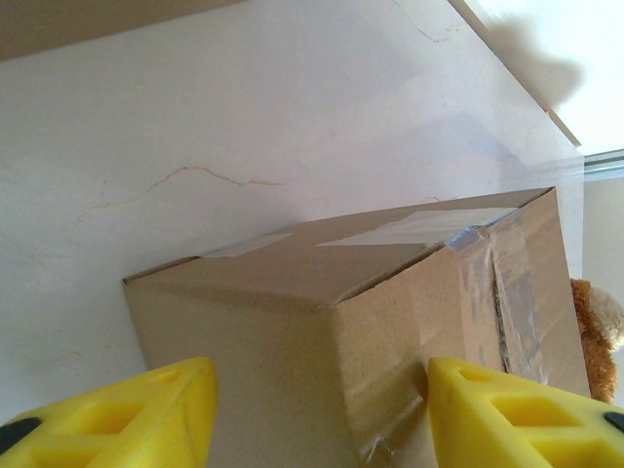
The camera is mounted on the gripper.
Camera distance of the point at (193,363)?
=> 3.4 inches.
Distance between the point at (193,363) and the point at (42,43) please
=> 7.2 inches.
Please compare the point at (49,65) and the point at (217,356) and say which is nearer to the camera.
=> The point at (217,356).
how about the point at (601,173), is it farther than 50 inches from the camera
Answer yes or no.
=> No.
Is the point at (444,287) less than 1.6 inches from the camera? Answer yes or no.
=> No.
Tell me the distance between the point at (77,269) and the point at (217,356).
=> 4.3 inches.
